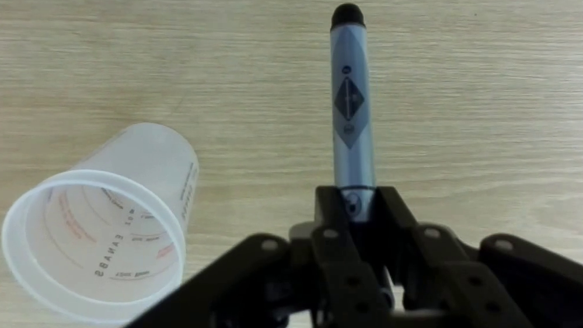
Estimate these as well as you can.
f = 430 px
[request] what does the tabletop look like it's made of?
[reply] light wood or wood-look laminate
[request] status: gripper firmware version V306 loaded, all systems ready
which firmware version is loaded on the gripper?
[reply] the gripper has firmware version V306 loaded.
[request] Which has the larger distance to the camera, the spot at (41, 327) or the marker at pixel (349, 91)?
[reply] the spot at (41, 327)
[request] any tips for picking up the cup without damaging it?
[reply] grip it gently, don't squeeze
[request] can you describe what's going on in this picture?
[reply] a black gripper reaches in from the bottom of the view, with a slim silver-and-black pen-like object between its fingers. to the left, a translucent white cup with printed markings lies on its side. both are over a pale surface with a wood grain.
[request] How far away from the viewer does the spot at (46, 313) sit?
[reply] around 14.7 inches
